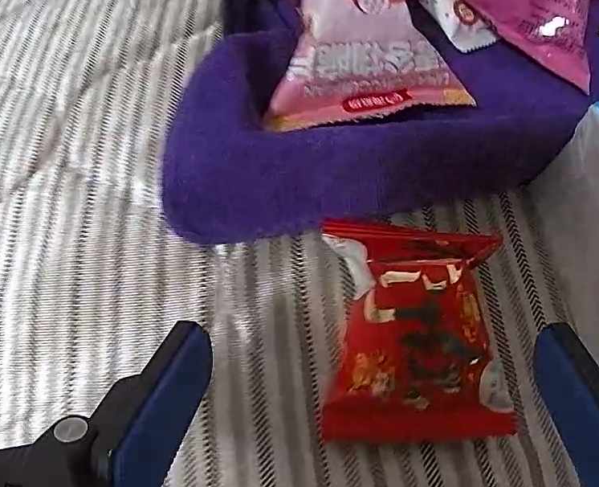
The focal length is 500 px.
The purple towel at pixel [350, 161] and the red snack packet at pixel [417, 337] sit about 6 centimetres from each other.
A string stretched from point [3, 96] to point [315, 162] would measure 17 centimetres.
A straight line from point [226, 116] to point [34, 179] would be 10 centimetres long.
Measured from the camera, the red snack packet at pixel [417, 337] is 13 centimetres away.
